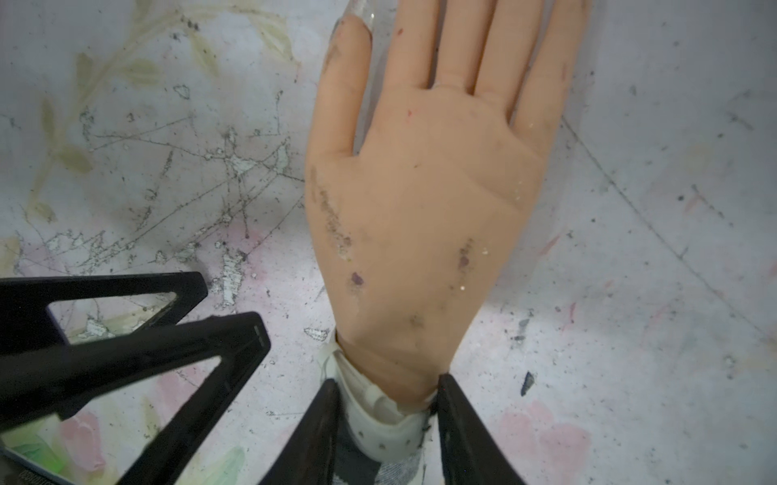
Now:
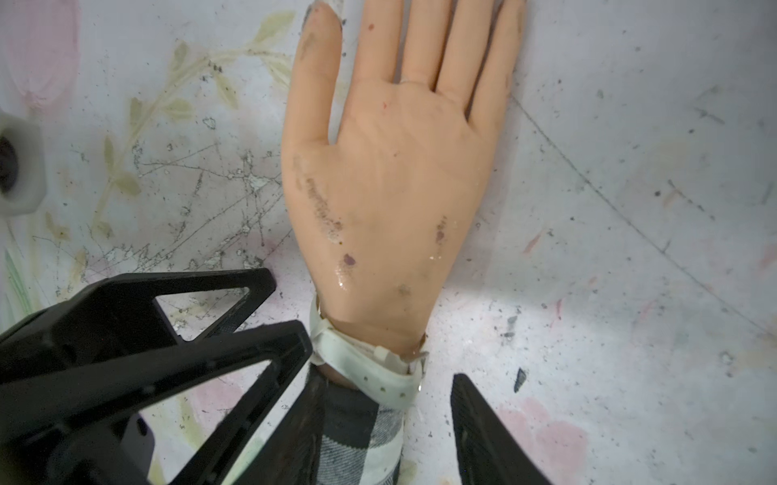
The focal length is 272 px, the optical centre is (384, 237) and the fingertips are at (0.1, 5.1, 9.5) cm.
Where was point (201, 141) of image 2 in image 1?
[171, 112]
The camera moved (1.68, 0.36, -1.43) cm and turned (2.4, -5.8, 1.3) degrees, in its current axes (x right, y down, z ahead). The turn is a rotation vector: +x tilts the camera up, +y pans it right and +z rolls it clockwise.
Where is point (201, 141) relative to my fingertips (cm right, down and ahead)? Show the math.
In image 1: (171, 112)
Lens distortion: small
Corrected for the turn = (171, 112) rotated by (-2.4, 5.8, -1.3) degrees = (213, 138)
Parallax in x = 213 − 201 = 12 px
Pixels from centre = 213 − 384 = -171 px
Depth = (focal length × move right − pixels from centre × move ahead) / parallax = (272 × 1.68 − (-171) × (-1.43)) / 12 = (456.96 − 244.53) / 12 = 212.43 / 12 = 17.7 cm
Right of the camera ≈ -11.9 cm
Down from the camera ≈ -5.9 cm
Offset = (right, down, depth) − fingertips = (-11.9, -5.9, 17.7) − (0.1, 5.1, 9.5) = (-12.0, -11.0, 8.2) cm
Between the fingers? no
